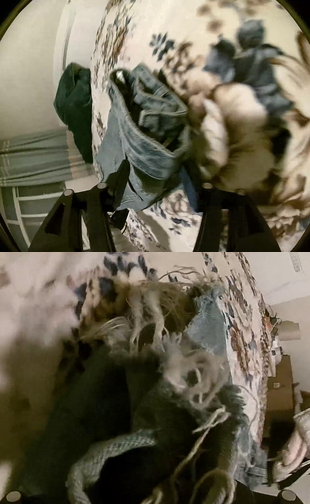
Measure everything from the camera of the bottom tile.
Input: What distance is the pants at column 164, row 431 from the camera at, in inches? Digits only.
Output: 3.5
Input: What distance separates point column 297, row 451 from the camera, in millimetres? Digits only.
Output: 1283
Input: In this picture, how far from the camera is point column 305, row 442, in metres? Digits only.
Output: 1.276
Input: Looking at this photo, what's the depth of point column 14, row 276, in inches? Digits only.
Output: 4.9
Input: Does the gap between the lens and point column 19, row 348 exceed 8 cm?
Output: yes
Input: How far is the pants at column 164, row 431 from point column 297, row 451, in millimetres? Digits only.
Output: 1756
